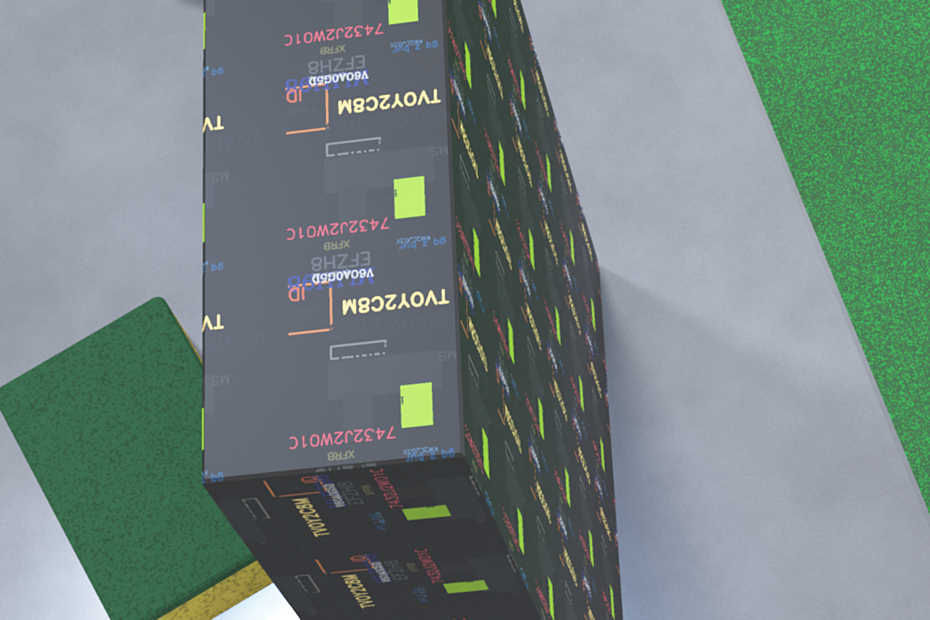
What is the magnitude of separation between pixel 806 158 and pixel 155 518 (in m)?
0.996

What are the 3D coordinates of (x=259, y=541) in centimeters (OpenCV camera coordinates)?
(-4.7, 5.3, 61.2)

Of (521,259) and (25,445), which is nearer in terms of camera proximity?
(521,259)

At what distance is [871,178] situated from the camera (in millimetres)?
1801

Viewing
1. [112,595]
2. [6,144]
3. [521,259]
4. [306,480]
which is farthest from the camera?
[6,144]

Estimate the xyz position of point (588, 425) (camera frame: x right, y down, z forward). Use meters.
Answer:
(0.038, 0.036, 0.837)

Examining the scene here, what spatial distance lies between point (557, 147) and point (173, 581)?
19.2 cm

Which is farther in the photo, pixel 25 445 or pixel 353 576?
pixel 25 445

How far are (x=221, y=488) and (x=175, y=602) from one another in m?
0.305

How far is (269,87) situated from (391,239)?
0.167ft

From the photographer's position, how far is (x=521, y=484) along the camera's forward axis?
2.164ft

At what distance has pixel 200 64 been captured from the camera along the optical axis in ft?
3.283

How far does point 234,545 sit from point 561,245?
0.158m

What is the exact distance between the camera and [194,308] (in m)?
0.958

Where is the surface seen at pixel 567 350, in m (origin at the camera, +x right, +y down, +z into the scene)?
(0.030, 0.012, 0.800)

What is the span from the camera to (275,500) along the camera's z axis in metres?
0.590

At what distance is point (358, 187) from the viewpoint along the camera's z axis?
60.3 cm

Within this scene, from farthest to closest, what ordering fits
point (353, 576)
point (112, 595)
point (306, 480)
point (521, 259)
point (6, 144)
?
1. point (6, 144)
2. point (112, 595)
3. point (521, 259)
4. point (353, 576)
5. point (306, 480)

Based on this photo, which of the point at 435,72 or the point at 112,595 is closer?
the point at 435,72

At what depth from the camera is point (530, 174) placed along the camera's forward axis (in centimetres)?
75.4

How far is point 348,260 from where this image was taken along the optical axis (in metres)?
0.596

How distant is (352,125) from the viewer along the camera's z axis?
0.610 m
